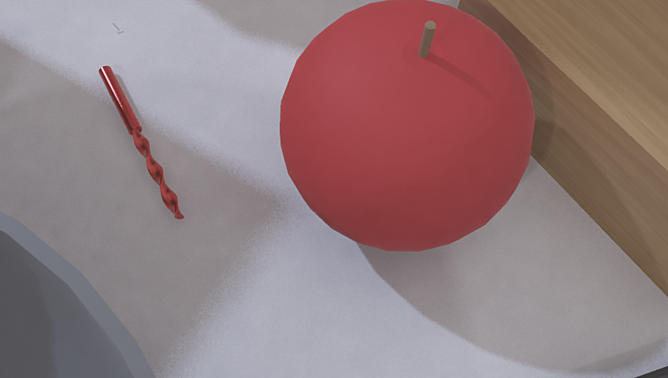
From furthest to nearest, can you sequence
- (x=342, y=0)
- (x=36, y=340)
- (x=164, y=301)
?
(x=342, y=0)
(x=164, y=301)
(x=36, y=340)

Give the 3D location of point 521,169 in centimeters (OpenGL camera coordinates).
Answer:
(4.9, 0.5, -16.3)

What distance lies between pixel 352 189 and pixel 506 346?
73mm

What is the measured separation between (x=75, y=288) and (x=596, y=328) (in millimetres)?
149

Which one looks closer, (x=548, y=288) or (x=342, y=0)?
(x=548, y=288)

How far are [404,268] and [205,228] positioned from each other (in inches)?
2.52

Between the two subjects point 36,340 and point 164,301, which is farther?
point 164,301

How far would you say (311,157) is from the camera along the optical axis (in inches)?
6.18

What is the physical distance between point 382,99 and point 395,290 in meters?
0.069

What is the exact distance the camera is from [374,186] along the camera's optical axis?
15.0cm

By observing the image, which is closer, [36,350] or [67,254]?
[36,350]

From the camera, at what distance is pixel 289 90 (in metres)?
0.166

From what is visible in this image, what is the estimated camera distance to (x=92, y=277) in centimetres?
19.0

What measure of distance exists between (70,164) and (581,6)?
170mm

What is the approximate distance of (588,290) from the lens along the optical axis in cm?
19.4

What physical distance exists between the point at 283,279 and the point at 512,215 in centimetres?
7.7

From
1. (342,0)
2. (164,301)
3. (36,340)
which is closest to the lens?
(36,340)

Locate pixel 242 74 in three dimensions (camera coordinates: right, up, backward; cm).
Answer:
(-3.3, 4.1, -22.5)

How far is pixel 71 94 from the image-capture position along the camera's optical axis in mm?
219

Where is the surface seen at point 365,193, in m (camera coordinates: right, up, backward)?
(0.008, -0.001, -0.152)

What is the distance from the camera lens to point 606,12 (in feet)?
0.626

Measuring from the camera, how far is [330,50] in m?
0.157

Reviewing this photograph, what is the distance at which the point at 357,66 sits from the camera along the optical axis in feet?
0.494
